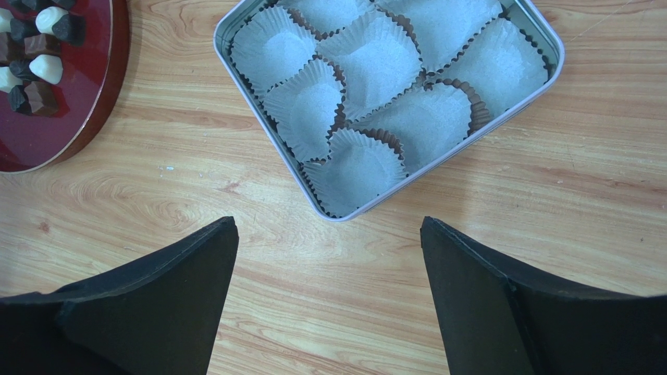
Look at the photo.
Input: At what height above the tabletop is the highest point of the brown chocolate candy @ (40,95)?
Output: 0.8 inches
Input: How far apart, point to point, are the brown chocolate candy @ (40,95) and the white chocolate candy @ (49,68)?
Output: 1.3 inches
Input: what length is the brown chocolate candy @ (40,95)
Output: 1.5 inches
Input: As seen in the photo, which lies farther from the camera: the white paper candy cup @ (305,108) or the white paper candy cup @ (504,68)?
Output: The white paper candy cup @ (305,108)
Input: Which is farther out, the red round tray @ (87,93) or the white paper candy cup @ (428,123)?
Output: The red round tray
